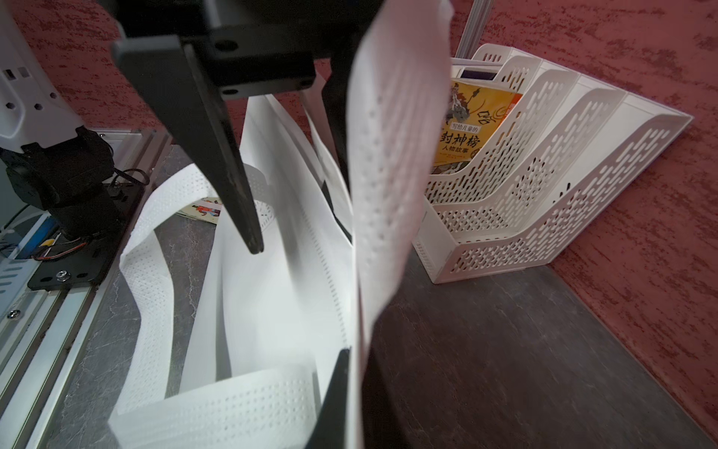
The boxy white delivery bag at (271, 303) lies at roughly 14.5cm from the camera.
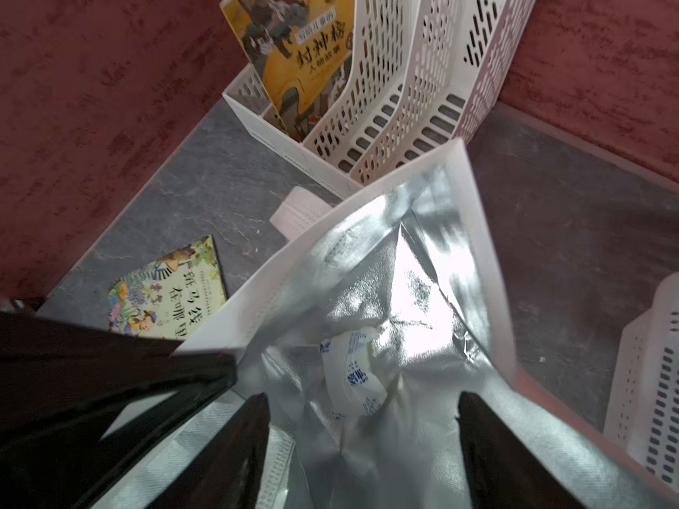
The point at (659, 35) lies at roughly 27.3cm from the camera.
